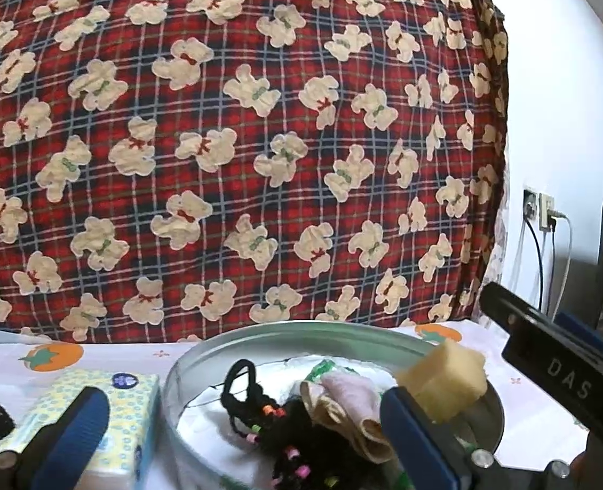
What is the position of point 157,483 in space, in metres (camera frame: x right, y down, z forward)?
(-0.096, 0.166, 0.166)

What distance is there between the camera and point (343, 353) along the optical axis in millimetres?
366

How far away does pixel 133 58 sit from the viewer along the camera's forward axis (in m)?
0.324

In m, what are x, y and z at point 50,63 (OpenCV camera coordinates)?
(-0.301, -0.257, 0.283)

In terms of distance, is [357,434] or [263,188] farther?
[263,188]

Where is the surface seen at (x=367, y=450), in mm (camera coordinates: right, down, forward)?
(42, 111, 155)

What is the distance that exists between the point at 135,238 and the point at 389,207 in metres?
0.370

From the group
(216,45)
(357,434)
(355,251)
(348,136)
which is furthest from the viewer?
(355,251)

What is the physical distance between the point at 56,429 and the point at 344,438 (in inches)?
6.24

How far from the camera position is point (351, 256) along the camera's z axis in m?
0.490

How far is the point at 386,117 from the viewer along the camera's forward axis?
18.17 inches

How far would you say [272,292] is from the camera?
0.456 m

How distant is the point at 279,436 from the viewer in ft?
0.622

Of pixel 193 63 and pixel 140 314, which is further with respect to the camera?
pixel 140 314

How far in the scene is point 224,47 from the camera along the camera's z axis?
1.201 feet

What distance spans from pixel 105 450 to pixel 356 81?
0.505 meters

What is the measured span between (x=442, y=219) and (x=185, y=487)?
55.0 cm

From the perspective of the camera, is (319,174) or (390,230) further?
(390,230)

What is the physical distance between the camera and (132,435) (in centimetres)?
15.4

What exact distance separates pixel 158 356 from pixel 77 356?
0.378 ft

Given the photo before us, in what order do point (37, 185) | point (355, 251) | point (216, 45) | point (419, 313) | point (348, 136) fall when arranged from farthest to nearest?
point (419, 313)
point (355, 251)
point (348, 136)
point (216, 45)
point (37, 185)

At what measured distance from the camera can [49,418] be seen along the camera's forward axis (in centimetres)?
14.2

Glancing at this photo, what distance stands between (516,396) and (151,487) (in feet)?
1.371
